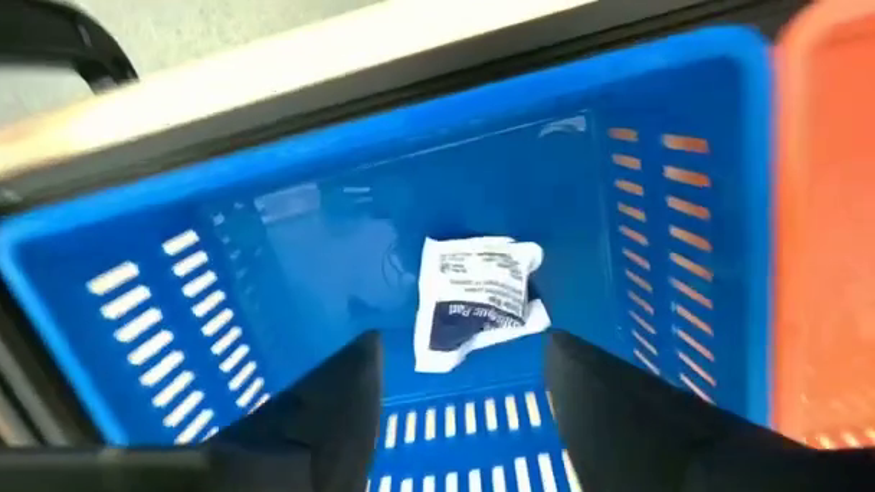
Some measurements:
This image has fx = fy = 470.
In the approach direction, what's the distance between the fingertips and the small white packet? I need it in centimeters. 3.5 cm
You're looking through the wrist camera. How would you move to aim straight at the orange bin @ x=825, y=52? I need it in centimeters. 5.4 cm to the right, then 6.2 cm up
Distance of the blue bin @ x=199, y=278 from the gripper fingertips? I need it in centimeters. 8.6 cm
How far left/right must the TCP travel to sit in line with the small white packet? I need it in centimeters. 0.9 cm to the right
